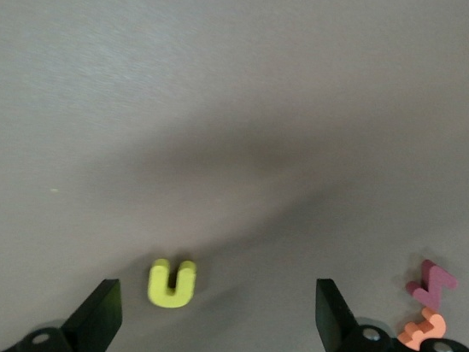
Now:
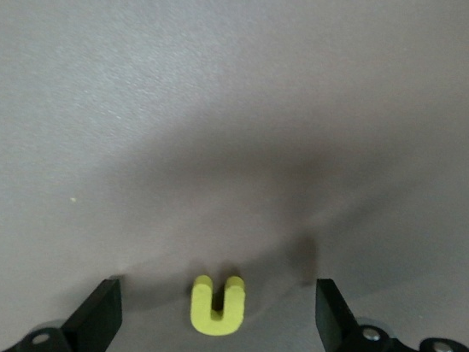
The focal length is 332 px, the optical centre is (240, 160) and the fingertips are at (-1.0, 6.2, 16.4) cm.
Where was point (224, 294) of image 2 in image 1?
[177, 274]
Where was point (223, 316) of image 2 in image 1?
[175, 292]
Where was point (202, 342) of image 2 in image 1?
[157, 312]
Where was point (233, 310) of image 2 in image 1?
[184, 288]
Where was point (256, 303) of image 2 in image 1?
[204, 283]
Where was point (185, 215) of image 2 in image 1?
[153, 207]
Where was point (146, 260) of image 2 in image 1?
[113, 244]
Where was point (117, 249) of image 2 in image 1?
[88, 234]
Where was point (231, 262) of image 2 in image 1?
[186, 248]
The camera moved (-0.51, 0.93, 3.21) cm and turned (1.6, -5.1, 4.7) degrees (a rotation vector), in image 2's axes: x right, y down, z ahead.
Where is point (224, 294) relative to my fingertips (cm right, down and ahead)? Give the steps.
In image 1: (177, 274)
Lens distortion: small
Without the rotation = (177, 274) rotated by (-1.6, 5.1, -4.7) degrees = (217, 287)
Disparity in x = 217 - 224 = -7 px, too small to triangulate
Depth ≈ 15.1 cm
Right of the camera = (x - centre x) · depth / focal length = (224 - 240) · 15.1 / 332 = -0.7 cm
Down from the camera = (y - centre y) · depth / focal length = (294 - 160) · 15.1 / 332 = 6.1 cm
Offset = (right, down, depth) - fingertips = (-0.7, 6.1, 15.1) - (-1.0, 6.2, 16.4) = (0.3, -0.1, -1.3) cm
Between the fingers? yes
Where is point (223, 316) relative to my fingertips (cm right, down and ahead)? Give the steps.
In image 1: (175, 292)
Lens distortion: small
Without the rotation = (175, 292) rotated by (-1.6, 5.1, -4.7) degrees = (216, 305)
Disparity in y = 305 - 316 = -11 px
Pixels from centre = 305 - 160 = 145 px
Depth = (focal length · move down - pixels from centre · move ahead) / disparity = (332 · 0.93 - 145 · 3.21) / (-11) = (308.76 - 465.45) / (-11) = -156.69 / (-11) = 14.2 cm
Right of the camera = (x - centre x) · depth / focal length = (223 - 240) · 14.2 / 332 = -0.7 cm
Down from the camera = (y - centre y) · depth / focal length = (316 - 160) · 14.2 / 332 = 6.7 cm
Offset = (right, down, depth) - fingertips = (-0.7, 6.7, 14.2) - (-1.0, 6.2, 16.4) = (0.3, 0.5, -2.2) cm
Between the fingers? yes
